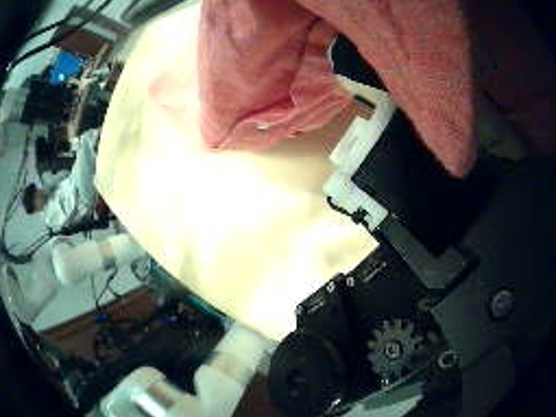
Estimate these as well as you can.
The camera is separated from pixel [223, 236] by 0.303 m.
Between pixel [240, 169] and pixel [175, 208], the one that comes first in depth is pixel [240, 169].
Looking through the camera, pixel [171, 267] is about 0.367 m away.
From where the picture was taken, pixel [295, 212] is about 0.257 m away.
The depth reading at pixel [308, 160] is 0.239 m.
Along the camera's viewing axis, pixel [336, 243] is 0.246 m out.
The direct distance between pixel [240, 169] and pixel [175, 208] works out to 0.187 m.
